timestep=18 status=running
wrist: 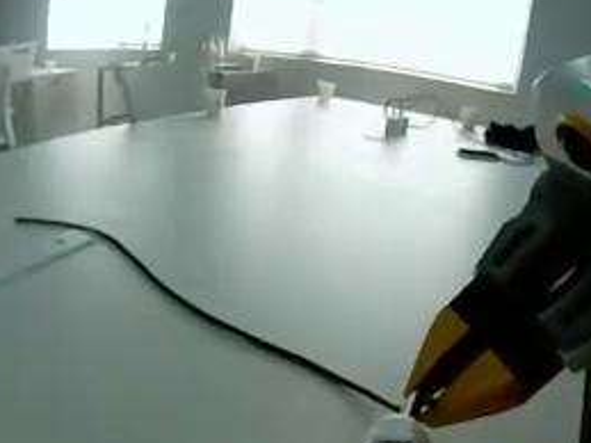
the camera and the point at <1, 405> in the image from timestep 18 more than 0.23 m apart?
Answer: Yes
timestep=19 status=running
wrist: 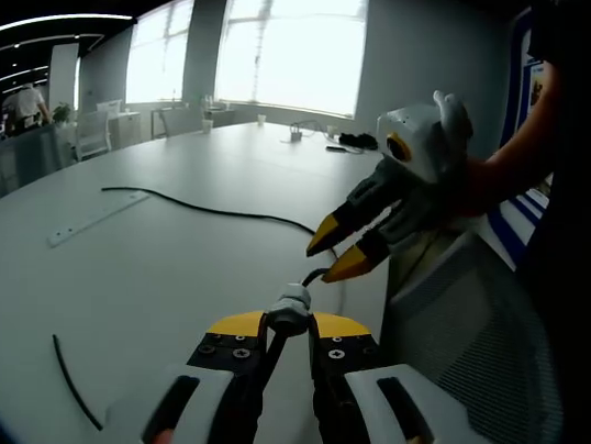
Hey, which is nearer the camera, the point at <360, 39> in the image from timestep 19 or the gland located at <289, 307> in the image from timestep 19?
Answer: The gland located at <289, 307> in the image from timestep 19
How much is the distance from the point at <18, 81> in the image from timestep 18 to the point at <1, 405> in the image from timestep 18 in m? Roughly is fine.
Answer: Approx. 3.4 m
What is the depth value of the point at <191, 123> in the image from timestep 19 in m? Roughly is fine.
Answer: Approx. 1.4 m
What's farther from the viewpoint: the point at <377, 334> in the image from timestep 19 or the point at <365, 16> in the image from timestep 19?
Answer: The point at <365, 16> in the image from timestep 19
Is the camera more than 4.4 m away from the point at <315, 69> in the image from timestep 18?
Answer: No
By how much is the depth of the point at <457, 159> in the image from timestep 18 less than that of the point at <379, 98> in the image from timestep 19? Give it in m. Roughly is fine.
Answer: 0.8 m
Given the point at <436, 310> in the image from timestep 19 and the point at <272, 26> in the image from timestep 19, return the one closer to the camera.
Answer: The point at <436, 310> in the image from timestep 19
